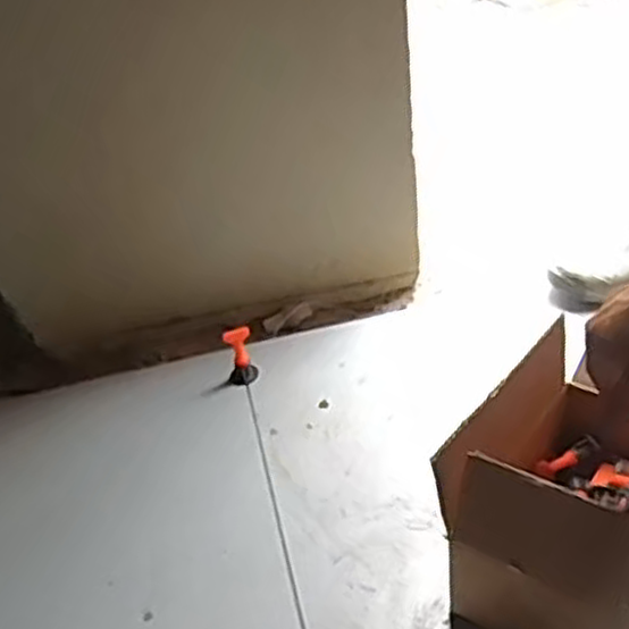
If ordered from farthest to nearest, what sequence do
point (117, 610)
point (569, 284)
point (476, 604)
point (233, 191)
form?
point (233, 191) → point (569, 284) → point (117, 610) → point (476, 604)

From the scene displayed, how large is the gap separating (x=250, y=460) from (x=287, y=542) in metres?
0.127

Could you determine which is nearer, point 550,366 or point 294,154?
point 550,366

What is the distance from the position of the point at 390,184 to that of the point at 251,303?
0.253 metres

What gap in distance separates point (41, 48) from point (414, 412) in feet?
2.104

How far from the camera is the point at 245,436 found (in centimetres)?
94.8

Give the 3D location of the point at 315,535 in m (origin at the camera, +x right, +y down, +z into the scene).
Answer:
(0.001, 0.218, 0.819)

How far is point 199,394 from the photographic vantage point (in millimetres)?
1023

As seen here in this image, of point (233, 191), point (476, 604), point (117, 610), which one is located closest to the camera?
point (476, 604)

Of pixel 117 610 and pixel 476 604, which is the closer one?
pixel 476 604

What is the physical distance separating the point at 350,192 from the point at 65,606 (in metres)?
0.610

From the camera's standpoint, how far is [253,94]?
3.532 ft

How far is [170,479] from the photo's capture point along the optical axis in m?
0.920

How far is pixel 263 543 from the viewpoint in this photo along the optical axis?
2.704 feet

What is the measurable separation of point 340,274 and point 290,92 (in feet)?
0.827

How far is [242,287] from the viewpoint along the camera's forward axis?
117.8 centimetres

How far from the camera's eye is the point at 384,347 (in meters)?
1.056

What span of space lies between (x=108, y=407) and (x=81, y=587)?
25.5cm

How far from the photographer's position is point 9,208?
115.1cm

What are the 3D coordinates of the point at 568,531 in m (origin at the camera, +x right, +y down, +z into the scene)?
(0.184, 0.158, 0.586)

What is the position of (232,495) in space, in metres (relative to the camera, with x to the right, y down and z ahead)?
(-0.086, 0.191, 0.885)

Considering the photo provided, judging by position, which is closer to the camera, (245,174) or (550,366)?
(550,366)

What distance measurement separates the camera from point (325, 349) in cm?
105.2
